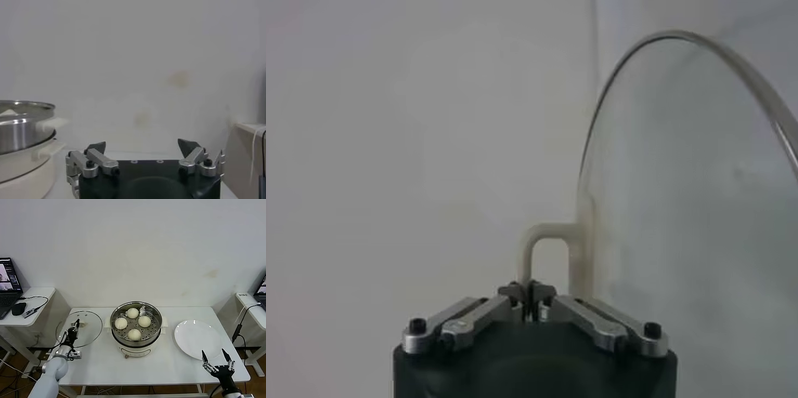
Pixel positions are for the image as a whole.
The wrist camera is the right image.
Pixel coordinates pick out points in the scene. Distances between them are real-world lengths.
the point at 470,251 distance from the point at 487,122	7.0in
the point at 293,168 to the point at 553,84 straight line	14.9in
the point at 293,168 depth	18.8in
